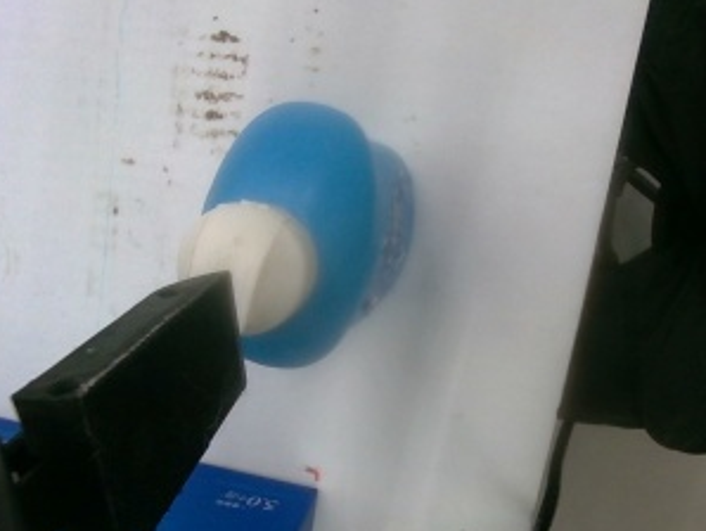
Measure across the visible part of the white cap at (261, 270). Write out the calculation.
Actual size ~ 3.2 cm
Edge pixels: (203, 216), (299, 305)
Apparent size = sqrt((299 - 203)**2 + (305 - 216)**2) = 131 px
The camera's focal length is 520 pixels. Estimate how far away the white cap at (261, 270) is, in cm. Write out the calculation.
Depth = focal length * actual size / apparent size = 520 * 3.2 / 131 = 12.7 cm
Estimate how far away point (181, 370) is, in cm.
7.6
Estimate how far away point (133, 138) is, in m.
0.311
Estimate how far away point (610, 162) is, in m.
0.303
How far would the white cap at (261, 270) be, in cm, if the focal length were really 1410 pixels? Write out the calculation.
Depth = focal length * actual size / apparent size = 1410 * 3.2 / 131 = 34.4 cm
